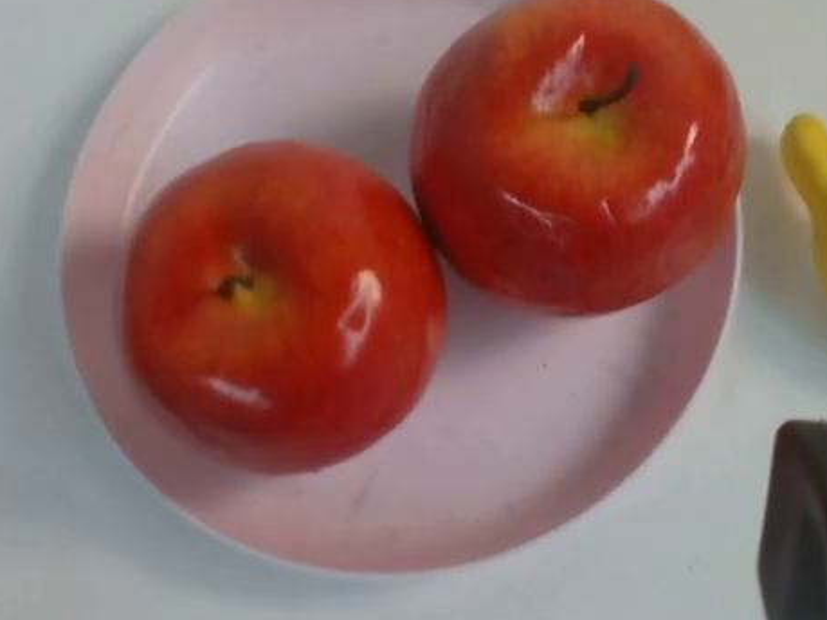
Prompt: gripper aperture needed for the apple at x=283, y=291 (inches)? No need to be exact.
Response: approximately 3 in

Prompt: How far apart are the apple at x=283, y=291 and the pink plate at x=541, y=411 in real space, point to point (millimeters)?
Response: approximately 94 mm

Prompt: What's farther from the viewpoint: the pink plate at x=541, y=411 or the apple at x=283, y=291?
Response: the pink plate

